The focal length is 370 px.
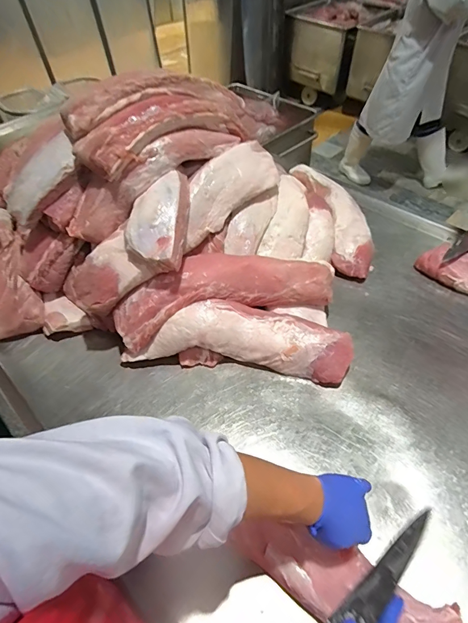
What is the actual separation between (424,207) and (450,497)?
2.211m

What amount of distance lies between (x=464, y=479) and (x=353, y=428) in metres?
0.194

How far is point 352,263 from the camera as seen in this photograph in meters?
0.952

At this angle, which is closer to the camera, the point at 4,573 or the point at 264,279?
the point at 4,573

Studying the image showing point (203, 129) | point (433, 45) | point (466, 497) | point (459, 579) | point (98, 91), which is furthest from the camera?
point (433, 45)

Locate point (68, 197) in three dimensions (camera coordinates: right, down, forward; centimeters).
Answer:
(-36.2, -24.9, 81.8)

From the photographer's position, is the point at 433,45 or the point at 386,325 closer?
the point at 386,325

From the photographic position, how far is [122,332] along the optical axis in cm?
78.6

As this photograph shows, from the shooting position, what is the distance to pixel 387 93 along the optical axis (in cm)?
208.1

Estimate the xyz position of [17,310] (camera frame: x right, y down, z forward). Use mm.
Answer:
(-494, -3, 854)

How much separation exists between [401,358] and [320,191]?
0.556 meters

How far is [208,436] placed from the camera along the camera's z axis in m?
0.417

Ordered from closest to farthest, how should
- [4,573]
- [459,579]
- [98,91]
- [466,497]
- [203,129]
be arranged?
[4,573]
[459,579]
[466,497]
[98,91]
[203,129]

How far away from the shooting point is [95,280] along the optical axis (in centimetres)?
75.5

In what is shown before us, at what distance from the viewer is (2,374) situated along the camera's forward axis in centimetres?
81.9

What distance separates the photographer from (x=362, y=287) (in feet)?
3.123

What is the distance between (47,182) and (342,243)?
2.317 ft

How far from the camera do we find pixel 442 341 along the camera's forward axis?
84.1 centimetres

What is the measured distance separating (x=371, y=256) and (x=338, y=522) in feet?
2.233

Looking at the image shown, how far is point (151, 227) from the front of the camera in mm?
725

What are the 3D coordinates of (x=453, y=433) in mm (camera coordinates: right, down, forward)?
(408, 226, 696)

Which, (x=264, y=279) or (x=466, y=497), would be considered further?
(x=264, y=279)

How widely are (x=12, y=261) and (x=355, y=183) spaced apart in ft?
7.298
